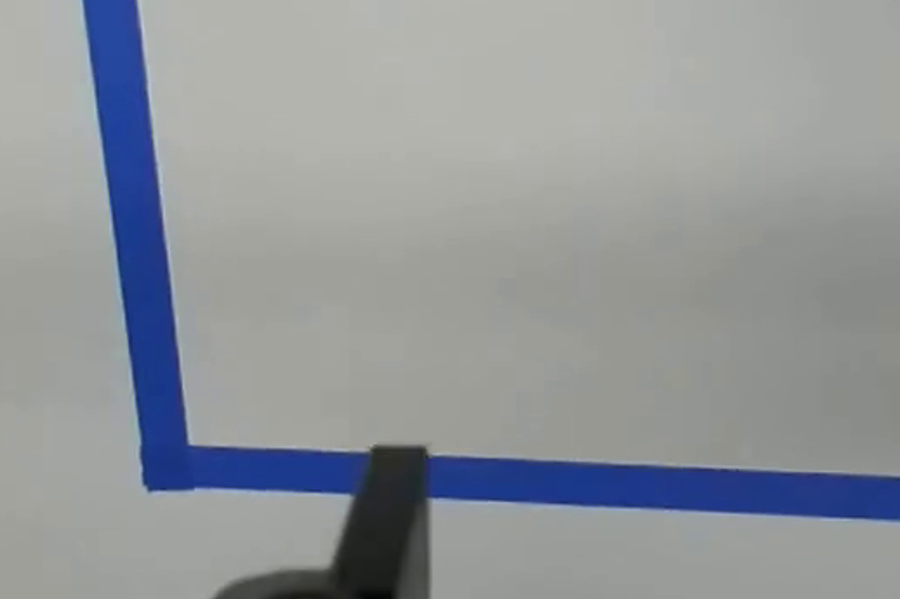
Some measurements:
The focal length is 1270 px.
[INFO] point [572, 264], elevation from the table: 0.0 centimeters
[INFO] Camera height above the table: 52.3 centimeters
